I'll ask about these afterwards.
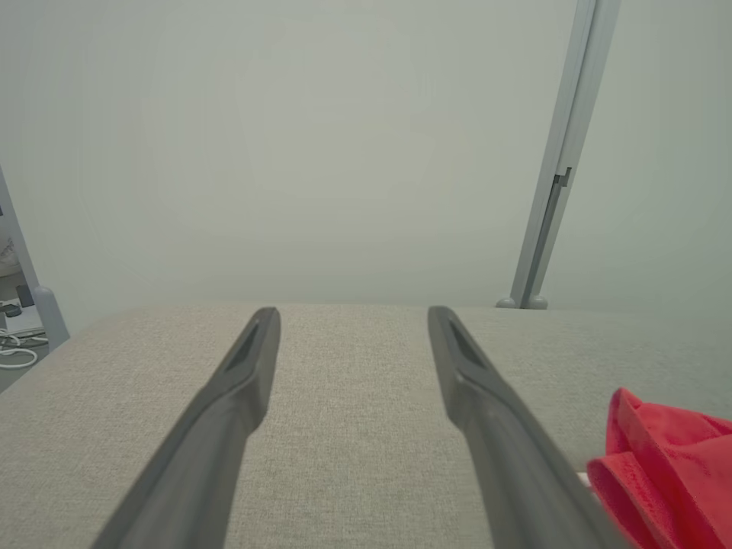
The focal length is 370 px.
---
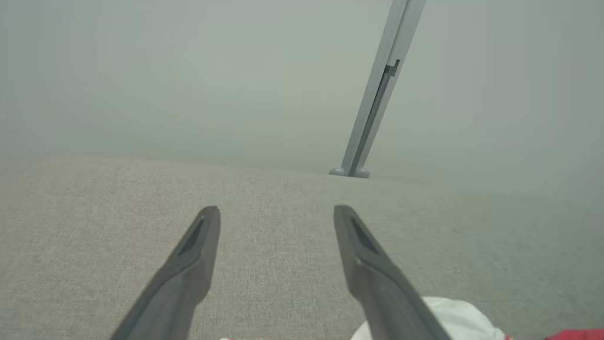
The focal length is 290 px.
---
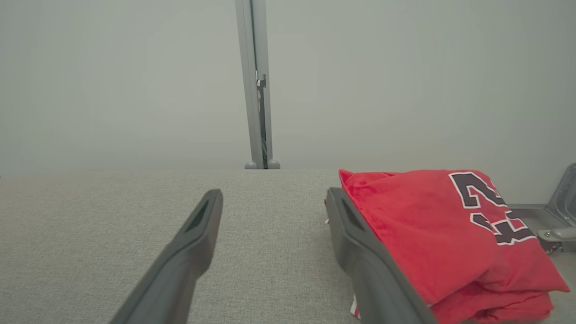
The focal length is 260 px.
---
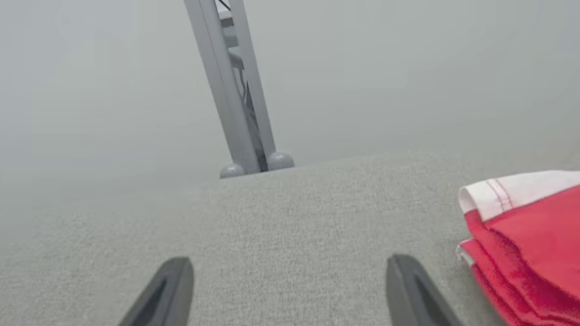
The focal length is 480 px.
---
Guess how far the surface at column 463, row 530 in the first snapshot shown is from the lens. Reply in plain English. It's about 7.9 inches away.
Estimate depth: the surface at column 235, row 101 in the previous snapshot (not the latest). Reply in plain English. The depth is 29.8 inches.
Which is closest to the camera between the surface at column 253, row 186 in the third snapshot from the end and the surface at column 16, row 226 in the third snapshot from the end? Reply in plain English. The closer one is the surface at column 16, row 226 in the third snapshot from the end.
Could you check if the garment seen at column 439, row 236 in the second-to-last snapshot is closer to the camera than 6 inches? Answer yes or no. no
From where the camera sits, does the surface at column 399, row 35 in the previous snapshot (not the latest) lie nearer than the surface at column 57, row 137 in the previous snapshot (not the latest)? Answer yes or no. yes
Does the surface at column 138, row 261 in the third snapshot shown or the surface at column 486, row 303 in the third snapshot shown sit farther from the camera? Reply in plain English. I think the surface at column 138, row 261 in the third snapshot shown.
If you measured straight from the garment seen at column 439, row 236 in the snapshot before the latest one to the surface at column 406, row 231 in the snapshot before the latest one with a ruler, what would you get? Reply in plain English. I'd say 1.3 inches.
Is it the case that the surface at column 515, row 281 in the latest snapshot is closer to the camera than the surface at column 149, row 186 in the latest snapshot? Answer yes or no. yes
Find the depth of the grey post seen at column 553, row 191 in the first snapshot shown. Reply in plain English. About 27.9 inches.
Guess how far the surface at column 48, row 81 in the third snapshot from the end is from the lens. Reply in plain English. Around 21.1 inches.
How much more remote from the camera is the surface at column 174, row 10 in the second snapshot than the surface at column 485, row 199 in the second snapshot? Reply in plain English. 3.7 inches more distance.
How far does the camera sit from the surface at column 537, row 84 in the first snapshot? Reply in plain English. Approximately 24.7 inches.
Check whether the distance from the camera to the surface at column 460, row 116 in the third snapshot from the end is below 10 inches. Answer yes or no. no
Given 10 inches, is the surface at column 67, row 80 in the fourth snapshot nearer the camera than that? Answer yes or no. no
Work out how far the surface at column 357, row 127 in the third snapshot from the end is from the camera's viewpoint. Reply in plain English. The camera is 28.0 inches from the surface at column 357, row 127 in the third snapshot from the end.
